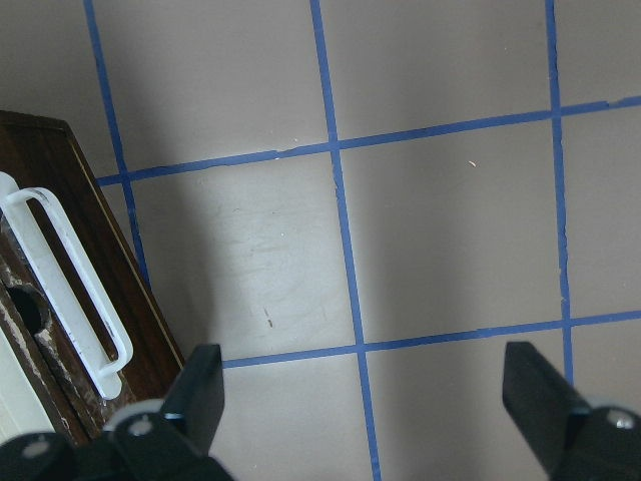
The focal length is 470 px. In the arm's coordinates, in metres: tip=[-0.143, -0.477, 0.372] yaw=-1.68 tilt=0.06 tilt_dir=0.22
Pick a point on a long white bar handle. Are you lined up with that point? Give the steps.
Long white bar handle: pixel (103, 370)
Going straight down, the gripper lands at: (352, 222)
Gap right in the picture ≈ -0.205 m
Gap up in the picture ≈ -0.097 m
Picture right, in the arm's axes = (cos(yaw), sin(yaw)) = (cos(-1.68), sin(-1.68)) = (-0.109, -0.994)
Picture up, in the arm's axes = (-sin(yaw), cos(yaw)) = (0.994, -0.109)
Move = gap right × picture right + gap up × picture up = -0.205 × (-0.109, -0.994) + (-0.097) × (0.994, -0.109) = (-0.074, 0.214) m
Goal = tip + move = (-0.143, -0.477) + (-0.074, 0.214) = (-0.217, -0.263) m
Length of the move = √((-0.074)² + 0.214²) = 0.226 m
Lined up (within 0.02 m)? 0.226 ≥ 0.02, so no
